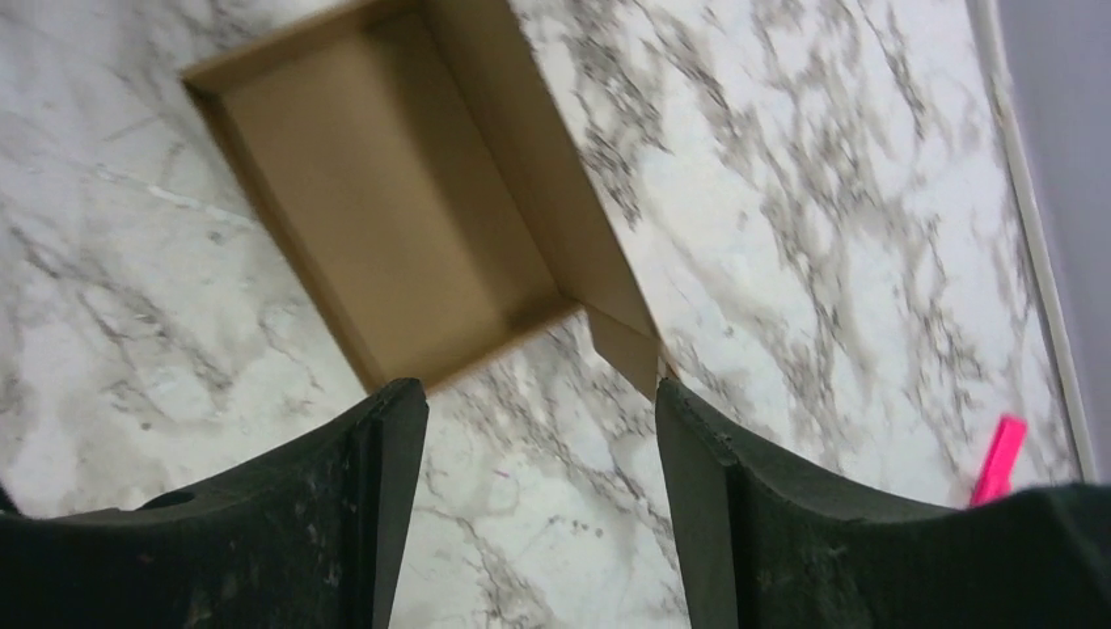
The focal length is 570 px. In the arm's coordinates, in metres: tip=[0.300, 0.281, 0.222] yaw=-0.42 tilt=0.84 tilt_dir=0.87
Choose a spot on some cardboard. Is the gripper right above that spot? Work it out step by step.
Cardboard: pixel (380, 112)
Going straight down, the gripper lands at: (450, 326)
Error right in the image ≈ -0.038 m
Error up in the image ≈ 0.124 m
Image right, in the arm's axes = (cos(yaw), sin(yaw)) = (cos(-0.42), sin(-0.42)) = (0.913, -0.408)
Image up, in the arm's axes = (-sin(yaw), cos(yaw)) = (0.408, 0.913)
Move = error right * image right + error up * image up = -0.038 * (0.913, -0.408) + 0.124 * (0.408, 0.913) = (0.016, 0.129) m
New position = tip + move = (0.300, 0.281) + (0.016, 0.129) = (0.316, 0.410) m
Length of the move = sqrt(0.016^2 + 0.129^2) = 0.130 m
Lined up (within 0.02 m)? 0.130 >= 0.02, so no
